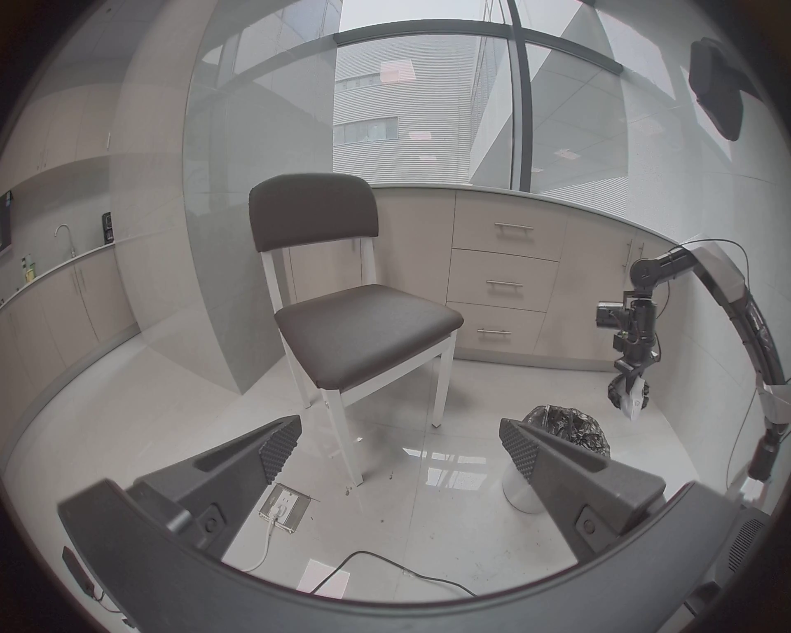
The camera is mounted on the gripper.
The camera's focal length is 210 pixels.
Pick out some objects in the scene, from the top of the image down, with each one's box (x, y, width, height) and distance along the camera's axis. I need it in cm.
- brown chair: [249, 173, 214, 312]; 38.6 cm
- beige drawer cabinet: [453, 192, 115, 69]; 69.8 cm
- beige drawer cabinet: [447, 249, 111, 63]; 82.5 cm
- beige drawer cabinet: [447, 302, 98, 52]; 90.7 cm
- trash can: [502, 405, 108, 109]; 42.1 cm

